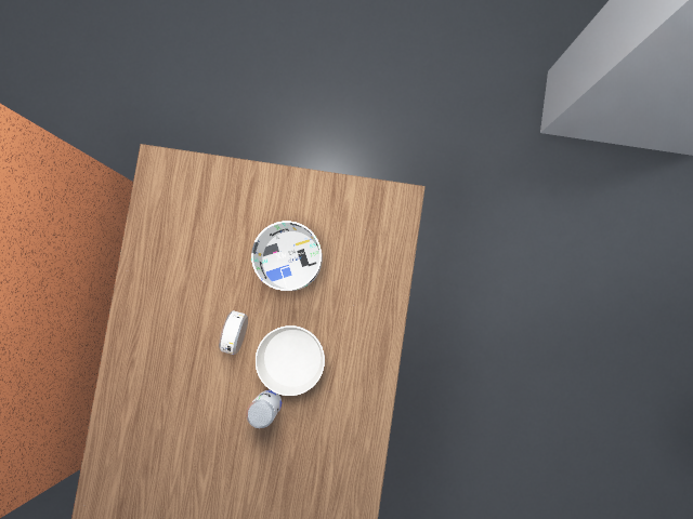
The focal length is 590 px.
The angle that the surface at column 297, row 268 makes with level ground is 0 deg.
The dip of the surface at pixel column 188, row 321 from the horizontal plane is 0 deg.
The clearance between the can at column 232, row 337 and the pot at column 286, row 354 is 4.0 cm.
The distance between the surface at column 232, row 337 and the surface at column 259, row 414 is 16.0 cm.
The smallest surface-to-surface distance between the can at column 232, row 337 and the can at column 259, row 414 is 9.5 cm.
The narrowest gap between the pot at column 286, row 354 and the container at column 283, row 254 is 7.0 cm.
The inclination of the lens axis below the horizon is 85 deg.
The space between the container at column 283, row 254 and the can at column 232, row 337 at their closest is 7.7 cm.
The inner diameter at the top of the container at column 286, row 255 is 13.0 cm.
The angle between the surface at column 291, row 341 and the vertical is 90 deg.
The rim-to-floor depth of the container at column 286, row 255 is 10.6 cm.
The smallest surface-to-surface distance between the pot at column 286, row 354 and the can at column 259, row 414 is 0.9 cm.
